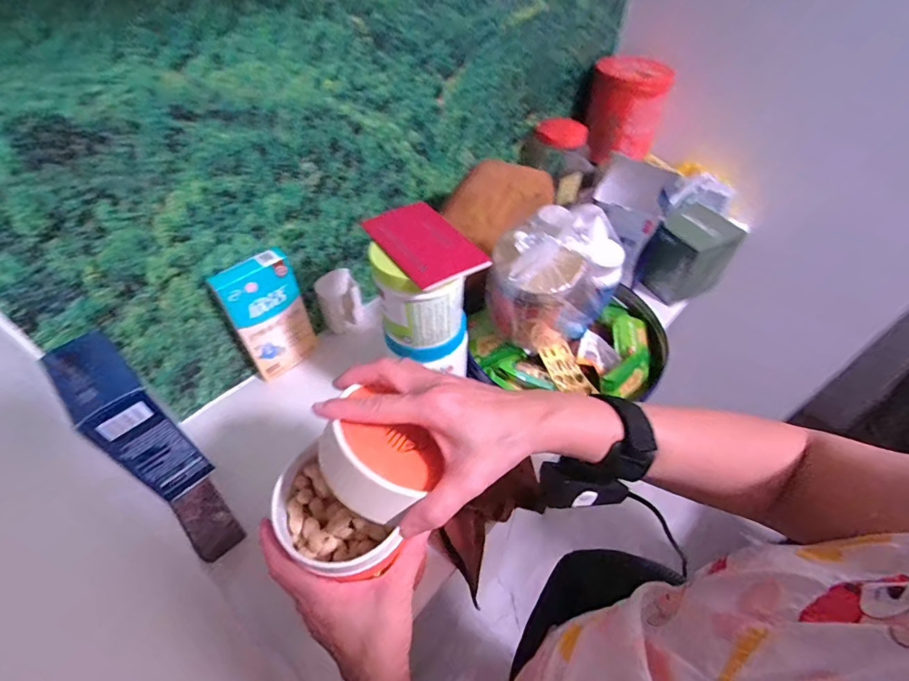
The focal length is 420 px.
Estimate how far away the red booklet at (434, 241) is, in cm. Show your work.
Edge pixels: (361, 224), (491, 263)
Actual span ~ 13.8 cm
Span in pixels = sqrt((491 - 361)**2 + (263 - 224)**2) = 136 px
Distance from the camera = focal length * actual span / span in pixels = 420 * 13.8 / 136 = 42.6 cm
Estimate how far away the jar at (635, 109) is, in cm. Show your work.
Edge pixels: (633, 55), (633, 159)
Actual span ~ 21.4 cm
Span in pixels = 159 - 55 = 104 px
Distance from the camera = focal length * actual span / span in pixels = 420 * 21.4 / 104 = 86.4 cm
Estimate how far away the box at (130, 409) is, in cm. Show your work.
Edge pixels: (60, 345), (182, 495)
Actual span ~ 20.2 cm
Span in pixels = sqrt((182 - 60)**2 + (495 - 345)**2) = 193 px
Distance from the camera = focal length * actual span / span in pixels = 420 * 20.2 / 193 = 44.0 cm
